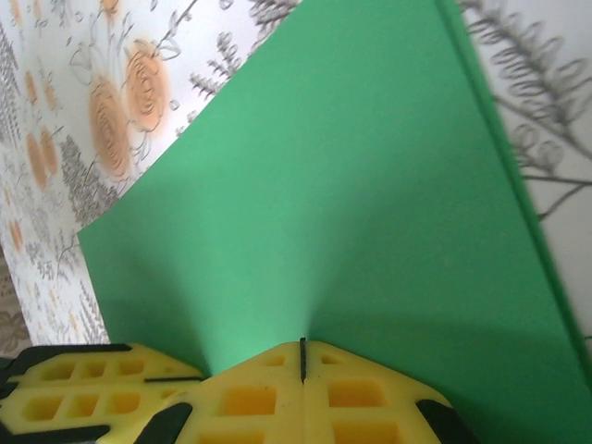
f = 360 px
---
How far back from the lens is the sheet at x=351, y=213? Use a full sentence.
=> The sheet at x=351, y=213 appears at a camera distance of 7 cm.
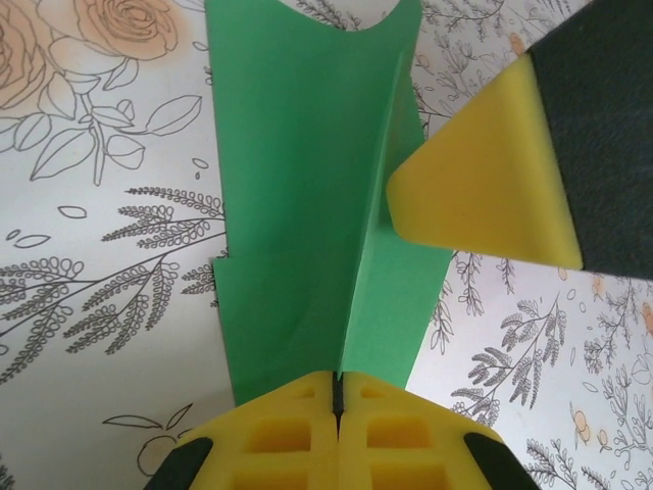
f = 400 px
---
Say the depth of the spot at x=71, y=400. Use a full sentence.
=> The image puts the spot at x=71, y=400 at a depth of 8 cm.
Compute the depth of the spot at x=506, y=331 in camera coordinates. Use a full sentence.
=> Seen from the camera, the spot at x=506, y=331 lies at a depth of 17 cm.
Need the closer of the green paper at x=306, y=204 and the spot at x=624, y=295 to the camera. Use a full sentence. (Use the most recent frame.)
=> Of the green paper at x=306, y=204 and the spot at x=624, y=295, the one in front from the camera's view is the green paper at x=306, y=204.
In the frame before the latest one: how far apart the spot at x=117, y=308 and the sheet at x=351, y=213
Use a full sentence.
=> The spot at x=117, y=308 and the sheet at x=351, y=213 are 17 cm apart.
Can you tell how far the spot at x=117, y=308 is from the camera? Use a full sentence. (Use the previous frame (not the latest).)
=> The spot at x=117, y=308 lies at roughly 20 cm from the camera.
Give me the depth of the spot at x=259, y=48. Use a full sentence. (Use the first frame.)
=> Measured from the camera, the spot at x=259, y=48 is 8 cm away.
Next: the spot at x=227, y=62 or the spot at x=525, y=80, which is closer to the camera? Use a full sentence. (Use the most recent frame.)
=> Comparing the spot at x=227, y=62 and the spot at x=525, y=80, the smaller distance from the camera belongs to the spot at x=525, y=80.
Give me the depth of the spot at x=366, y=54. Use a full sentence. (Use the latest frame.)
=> Relative to the camera, the spot at x=366, y=54 sits at a depth of 16 cm.
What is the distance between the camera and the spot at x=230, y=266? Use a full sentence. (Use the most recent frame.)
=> The spot at x=230, y=266 has a depth from the camera of 11 cm.
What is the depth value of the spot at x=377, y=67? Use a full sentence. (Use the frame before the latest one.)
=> Relative to the camera, the spot at x=377, y=67 sits at a depth of 6 cm.
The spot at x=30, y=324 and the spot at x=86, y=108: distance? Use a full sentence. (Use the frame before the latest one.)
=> The spot at x=30, y=324 and the spot at x=86, y=108 sit about 48 cm from each other.
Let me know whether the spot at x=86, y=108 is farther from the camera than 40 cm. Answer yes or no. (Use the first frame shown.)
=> no
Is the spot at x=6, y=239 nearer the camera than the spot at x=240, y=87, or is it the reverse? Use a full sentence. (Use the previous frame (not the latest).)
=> Looking at the spot at x=6, y=239 and the spot at x=240, y=87, what sits nearer the lens is the spot at x=240, y=87.
